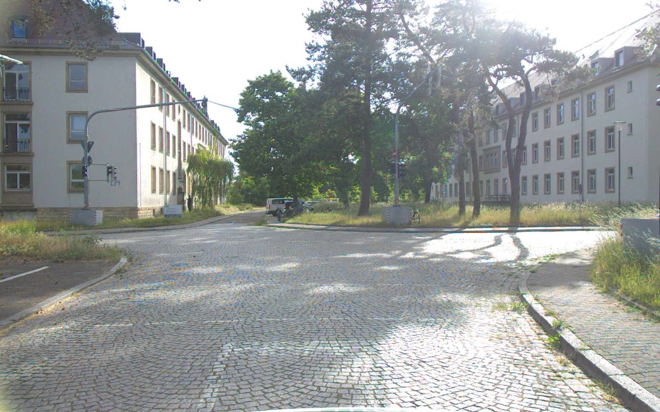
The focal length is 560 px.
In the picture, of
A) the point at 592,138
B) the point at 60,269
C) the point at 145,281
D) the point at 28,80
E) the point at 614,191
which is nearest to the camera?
the point at 145,281

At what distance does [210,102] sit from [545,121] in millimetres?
43371

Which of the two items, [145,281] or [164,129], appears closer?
[145,281]

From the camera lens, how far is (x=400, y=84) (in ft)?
114

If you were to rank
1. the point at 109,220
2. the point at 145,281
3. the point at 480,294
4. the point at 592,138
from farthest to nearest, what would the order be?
the point at 592,138 → the point at 109,220 → the point at 145,281 → the point at 480,294

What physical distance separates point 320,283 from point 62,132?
3639 centimetres

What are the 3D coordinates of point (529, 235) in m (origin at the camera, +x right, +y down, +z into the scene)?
(8.34, 1.33, 23.91)

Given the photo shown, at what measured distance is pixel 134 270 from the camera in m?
12.6

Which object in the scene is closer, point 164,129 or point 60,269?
point 60,269

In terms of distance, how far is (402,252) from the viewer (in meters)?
16.5

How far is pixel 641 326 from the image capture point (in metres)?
6.46

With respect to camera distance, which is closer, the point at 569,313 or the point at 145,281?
the point at 569,313

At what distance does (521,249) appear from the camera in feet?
58.7

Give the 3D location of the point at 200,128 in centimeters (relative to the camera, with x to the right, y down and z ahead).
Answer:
(-1780, -938, 7333)

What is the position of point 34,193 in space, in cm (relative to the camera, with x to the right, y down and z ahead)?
(-2176, -61, 4015)

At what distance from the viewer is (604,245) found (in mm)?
9957

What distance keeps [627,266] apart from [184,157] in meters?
56.9

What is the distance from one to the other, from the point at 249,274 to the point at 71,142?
3411 cm

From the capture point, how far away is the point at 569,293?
881cm

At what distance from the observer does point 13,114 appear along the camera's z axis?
4001 cm

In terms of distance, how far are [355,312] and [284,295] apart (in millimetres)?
1693

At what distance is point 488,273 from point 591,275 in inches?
81.6

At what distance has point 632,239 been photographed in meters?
9.71
